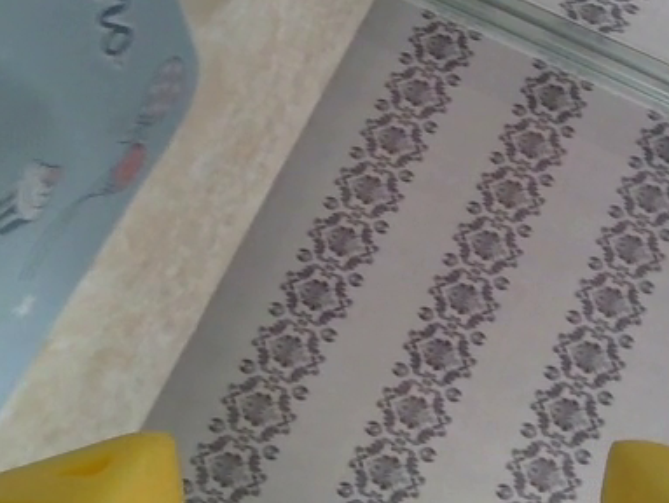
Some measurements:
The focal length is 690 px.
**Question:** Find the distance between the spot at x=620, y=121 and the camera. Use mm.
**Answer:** 708 millimeters

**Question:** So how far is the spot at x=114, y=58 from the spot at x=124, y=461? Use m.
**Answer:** 0.08 meters

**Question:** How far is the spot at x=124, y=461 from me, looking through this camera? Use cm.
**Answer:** 8 centimeters

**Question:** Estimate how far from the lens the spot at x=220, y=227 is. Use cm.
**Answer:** 53 centimeters

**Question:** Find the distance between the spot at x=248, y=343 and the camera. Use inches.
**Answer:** 26 inches

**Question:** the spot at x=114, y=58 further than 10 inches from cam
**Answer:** no

